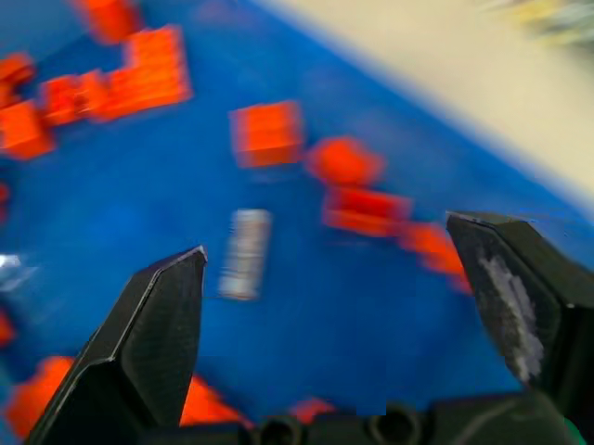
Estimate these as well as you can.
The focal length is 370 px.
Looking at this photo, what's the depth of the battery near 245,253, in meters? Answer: roughly 0.182 meters
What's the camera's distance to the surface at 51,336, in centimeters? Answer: roughly 17.4 centimeters
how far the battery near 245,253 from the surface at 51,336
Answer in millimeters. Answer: roughly 101 millimeters
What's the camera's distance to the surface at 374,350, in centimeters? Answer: roughly 16.9 centimeters
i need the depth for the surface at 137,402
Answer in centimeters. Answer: roughly 6.5 centimeters
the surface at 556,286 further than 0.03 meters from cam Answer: yes
